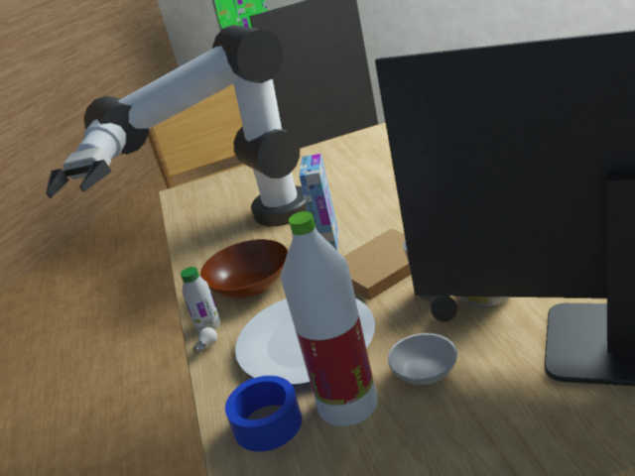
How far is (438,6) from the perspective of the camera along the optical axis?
3.424 meters

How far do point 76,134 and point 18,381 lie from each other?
149.9 centimetres

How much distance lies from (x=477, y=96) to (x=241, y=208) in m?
0.862

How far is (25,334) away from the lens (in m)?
2.972

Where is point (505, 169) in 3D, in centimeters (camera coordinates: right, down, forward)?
(24.2, -8.9, 89.3)

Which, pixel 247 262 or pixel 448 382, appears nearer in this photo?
pixel 448 382

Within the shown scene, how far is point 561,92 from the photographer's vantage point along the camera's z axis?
0.820 m

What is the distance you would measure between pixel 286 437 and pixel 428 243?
0.336m

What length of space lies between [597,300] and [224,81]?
80.4cm

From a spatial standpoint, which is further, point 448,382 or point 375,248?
point 375,248

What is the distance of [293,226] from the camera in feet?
2.760

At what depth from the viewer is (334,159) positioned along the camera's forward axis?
1755 millimetres

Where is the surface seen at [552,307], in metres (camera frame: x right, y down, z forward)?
(0.362, 0.108, 1.072)

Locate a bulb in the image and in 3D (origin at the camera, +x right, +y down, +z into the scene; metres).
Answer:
(205,340), at (-0.188, 0.173, 1.166)

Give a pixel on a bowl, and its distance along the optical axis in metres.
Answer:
[245,268], 1.368 metres

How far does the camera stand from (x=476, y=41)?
11.256 feet

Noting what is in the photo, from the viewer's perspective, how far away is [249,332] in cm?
117.4

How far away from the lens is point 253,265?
53.90 inches

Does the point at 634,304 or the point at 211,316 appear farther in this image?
the point at 211,316
